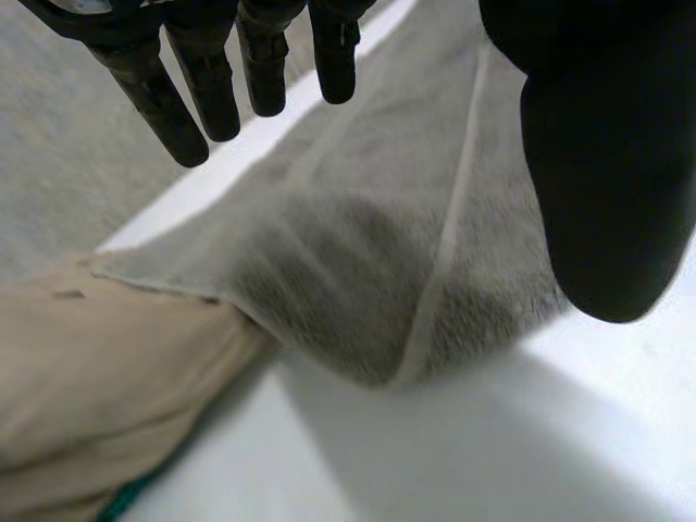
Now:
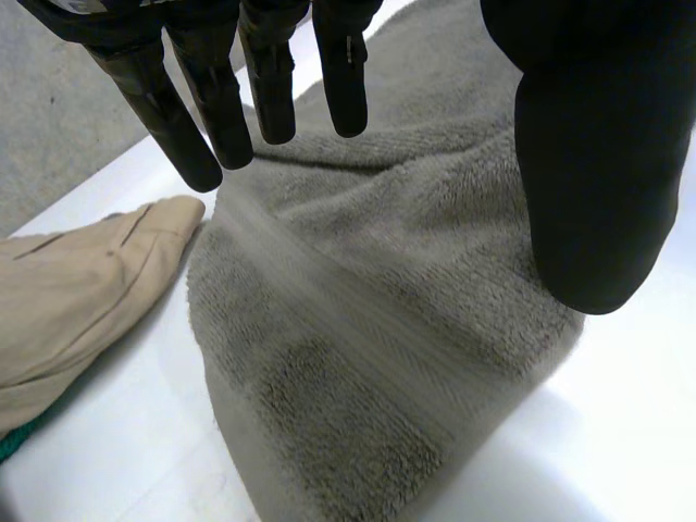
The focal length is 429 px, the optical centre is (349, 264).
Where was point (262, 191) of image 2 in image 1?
[396, 186]
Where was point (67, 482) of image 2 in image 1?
out of view
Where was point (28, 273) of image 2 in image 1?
[134, 292]
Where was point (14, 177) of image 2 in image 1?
[99, 191]
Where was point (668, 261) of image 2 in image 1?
out of view
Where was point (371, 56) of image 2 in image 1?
hidden
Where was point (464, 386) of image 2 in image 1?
out of view
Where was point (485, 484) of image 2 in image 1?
out of view
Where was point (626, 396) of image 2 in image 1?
out of view
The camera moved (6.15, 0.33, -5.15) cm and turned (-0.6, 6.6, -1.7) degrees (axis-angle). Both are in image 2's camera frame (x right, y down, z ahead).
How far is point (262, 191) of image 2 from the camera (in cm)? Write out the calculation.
In image 1: (396, 186)
Lens distortion: small
Without the rotation = (396, 186) rotated by (0.6, -6.6, 1.7) degrees = (349, 183)
Shift in x = 349 - 262 = 87 px
Pixels from centre = 349 - 349 = 0 px
Depth = (focal length × move right - pixels from centre × move ahead) / shift = (429 × 6.15 - 0 × (-5.15)) / 87 = (2638.35 - 0) / 87 = 2638.35 / 87 = 30.3 cm
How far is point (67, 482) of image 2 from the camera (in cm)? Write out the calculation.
In image 1: out of view, so can't triangulate
Depth by eye ≈ 21.9 cm
